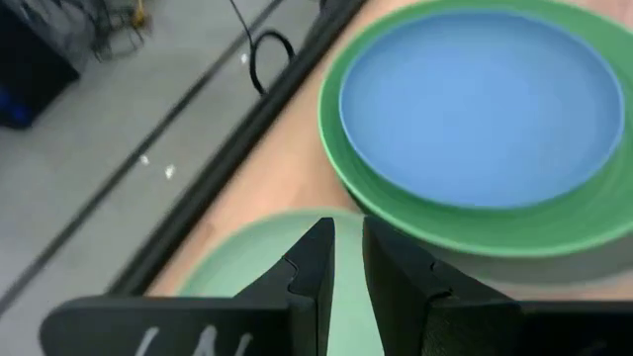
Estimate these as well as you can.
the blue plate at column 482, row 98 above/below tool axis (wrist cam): Up: 3 centimetres
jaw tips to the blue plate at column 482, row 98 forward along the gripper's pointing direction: 18 centimetres
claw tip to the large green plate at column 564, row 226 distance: 16 centimetres
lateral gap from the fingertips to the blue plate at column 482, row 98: Right: 12 centimetres
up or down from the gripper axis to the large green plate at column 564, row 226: Down
